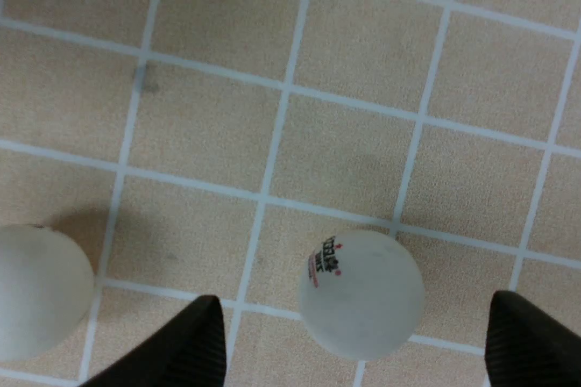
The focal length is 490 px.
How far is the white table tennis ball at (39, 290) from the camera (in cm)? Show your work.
Actual size: about 3.7 cm
Endpoints: (39, 226), (39, 353)
Apparent size = 353 - 226 = 127 px
Distance = focal length * actual size / apparent size = 490 * 3.7 / 127 = 14.3 cm
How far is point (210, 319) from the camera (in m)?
0.105
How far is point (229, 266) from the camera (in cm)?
17.1
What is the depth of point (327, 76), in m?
0.167
